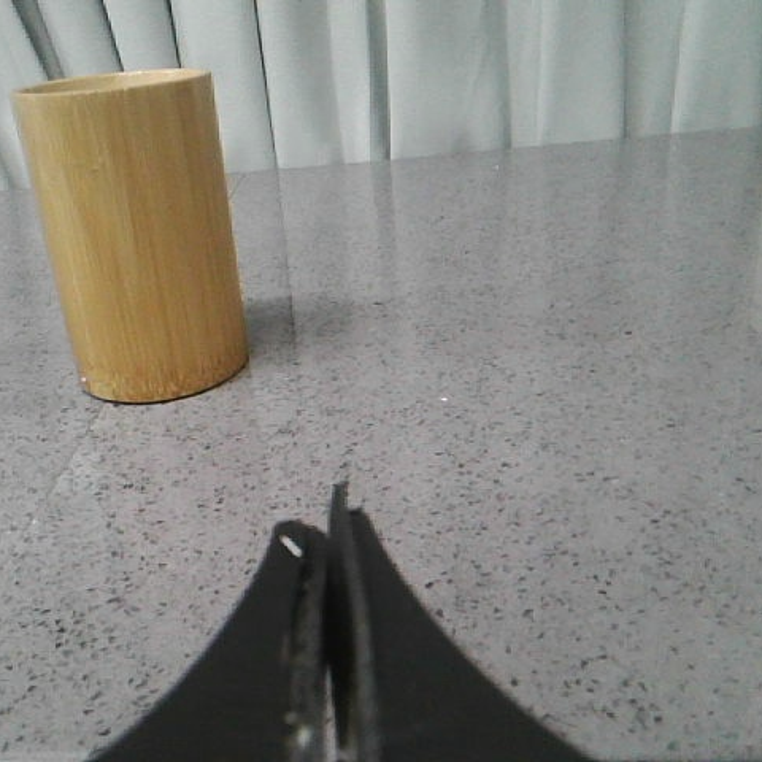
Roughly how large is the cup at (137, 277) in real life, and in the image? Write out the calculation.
Actual size ≈ 14.9 cm
Edges: (109, 74), (155, 400)
Apparent size = √((155 - 109)² + (400 - 74)²) = 329 px
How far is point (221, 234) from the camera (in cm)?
33.7
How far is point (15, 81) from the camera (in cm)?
71.7
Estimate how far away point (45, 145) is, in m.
0.301
